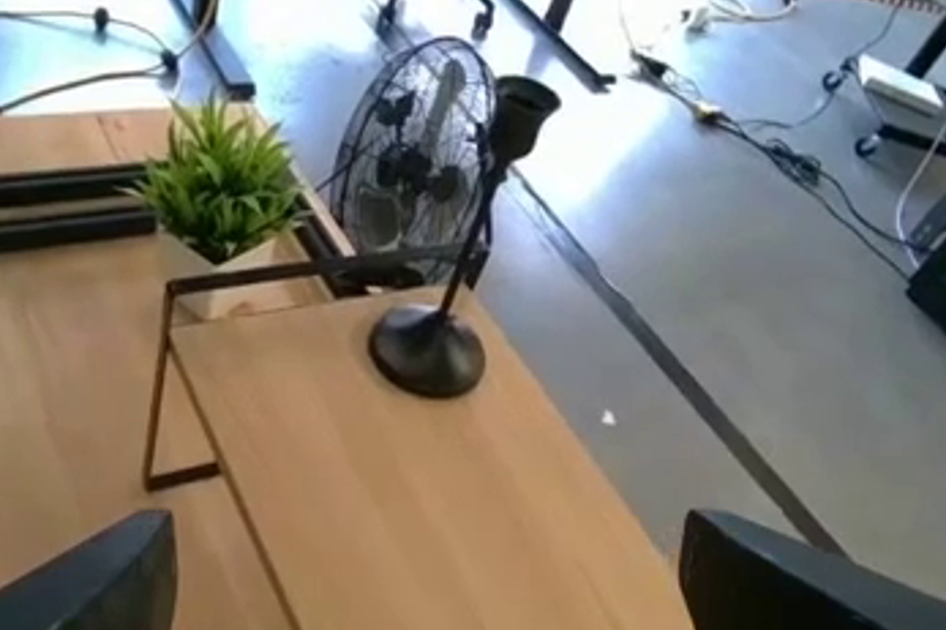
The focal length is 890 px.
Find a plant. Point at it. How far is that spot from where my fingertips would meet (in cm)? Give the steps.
Where the fingertips would meet: pixel (448, 540), depth ≈ 10.9 cm
Plant: pixel (222, 189), depth ≈ 61.3 cm
Ahead = object depth - fingertip depth = 61.3 - 10.9 = 50.4 cm
Right of the fingertips ≈ -10.8 cm
Down from the fingertips ≈ -15.8 cm
Total distance = √(ahead² + right² + down²) = √(50.4² + (-10.8)² + (-15.8)²) = 53.9 cm
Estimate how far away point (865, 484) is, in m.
2.070
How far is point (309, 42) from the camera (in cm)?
281.2
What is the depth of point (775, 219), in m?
2.813
